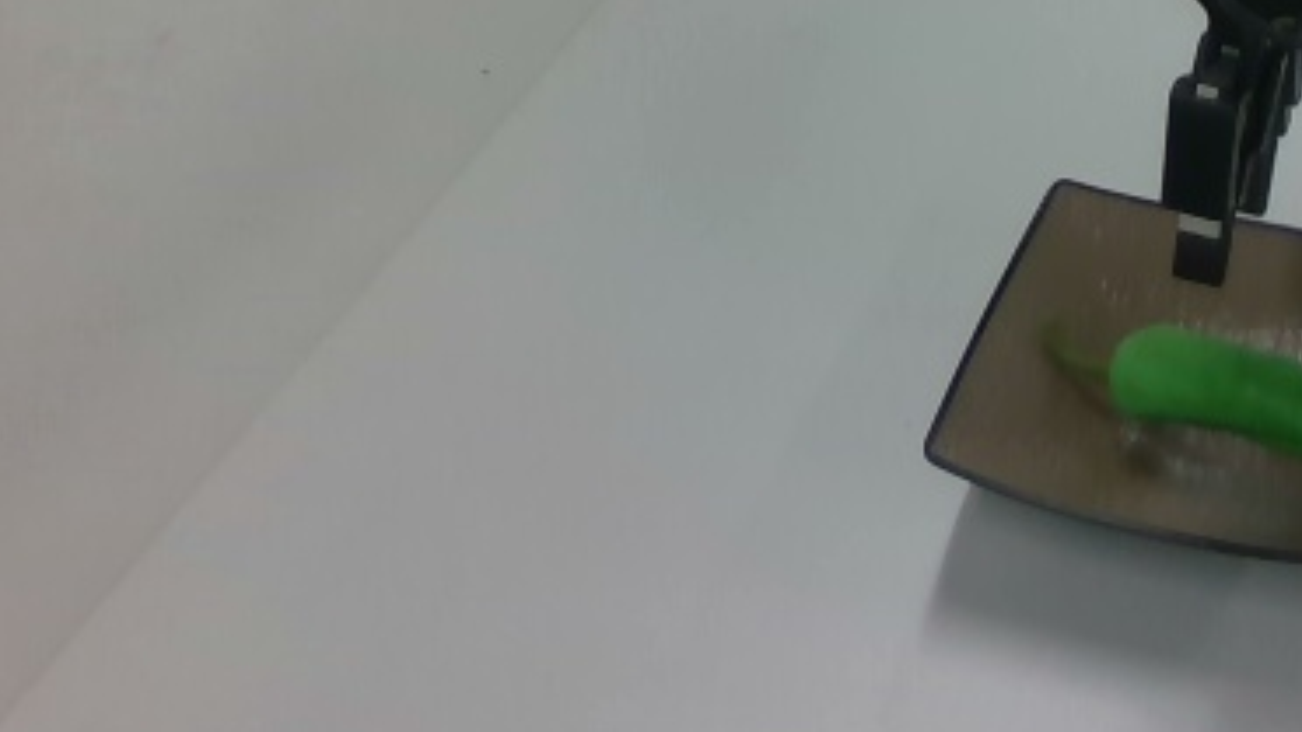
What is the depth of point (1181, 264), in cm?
87.2
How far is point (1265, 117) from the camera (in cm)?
84.5
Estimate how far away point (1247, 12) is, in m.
0.82
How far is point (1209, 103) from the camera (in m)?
0.81
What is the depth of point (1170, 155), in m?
0.83
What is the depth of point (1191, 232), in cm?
86.3
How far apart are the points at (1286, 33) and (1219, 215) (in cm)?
8.6
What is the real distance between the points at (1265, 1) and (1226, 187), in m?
0.07
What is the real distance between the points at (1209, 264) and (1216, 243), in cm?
0.9
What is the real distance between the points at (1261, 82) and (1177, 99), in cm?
5.1
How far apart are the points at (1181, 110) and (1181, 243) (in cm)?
7.7
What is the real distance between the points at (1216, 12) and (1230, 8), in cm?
0.6
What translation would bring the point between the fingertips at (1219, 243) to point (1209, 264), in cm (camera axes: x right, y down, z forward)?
-1.1, 0.6, -4.4
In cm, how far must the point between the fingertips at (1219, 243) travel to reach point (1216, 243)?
4.6
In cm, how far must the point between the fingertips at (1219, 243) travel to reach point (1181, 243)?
4.8
